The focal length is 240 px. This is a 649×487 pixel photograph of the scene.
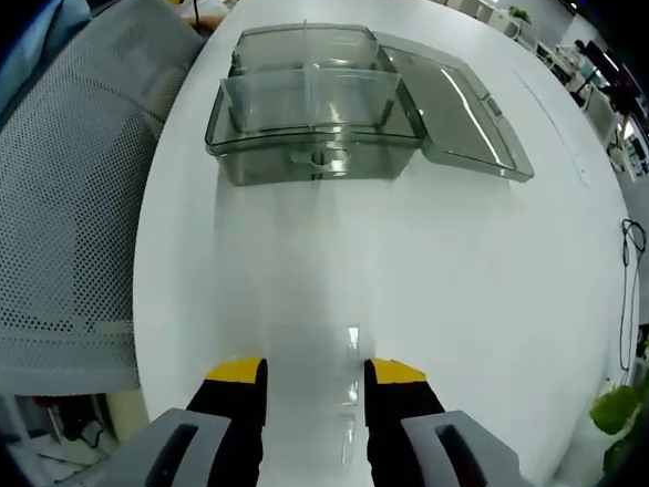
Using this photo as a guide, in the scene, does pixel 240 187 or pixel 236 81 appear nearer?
pixel 236 81

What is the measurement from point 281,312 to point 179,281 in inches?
2.69

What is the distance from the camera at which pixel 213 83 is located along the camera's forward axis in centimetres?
17.8

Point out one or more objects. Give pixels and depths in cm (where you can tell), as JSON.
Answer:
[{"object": "grey mesh chair", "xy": [50, 241]}, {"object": "box", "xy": [309, 118], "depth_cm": 15.8}]

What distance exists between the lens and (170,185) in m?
0.14

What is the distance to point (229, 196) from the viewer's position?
14.2 centimetres

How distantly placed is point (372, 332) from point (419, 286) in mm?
39

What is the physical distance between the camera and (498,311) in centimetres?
12.8

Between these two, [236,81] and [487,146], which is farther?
[487,146]

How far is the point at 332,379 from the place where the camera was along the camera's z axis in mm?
115

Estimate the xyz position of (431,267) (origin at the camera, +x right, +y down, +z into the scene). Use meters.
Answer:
(0.066, 0.014, 0.135)

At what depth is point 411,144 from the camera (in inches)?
4.19

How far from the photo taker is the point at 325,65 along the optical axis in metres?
0.18

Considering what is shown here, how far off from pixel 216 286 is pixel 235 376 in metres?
0.06

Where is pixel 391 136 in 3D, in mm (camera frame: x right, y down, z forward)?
(33, -53, 104)

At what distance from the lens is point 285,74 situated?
11.0 cm

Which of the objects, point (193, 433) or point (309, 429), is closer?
point (193, 433)

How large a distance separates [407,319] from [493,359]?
8.1 centimetres
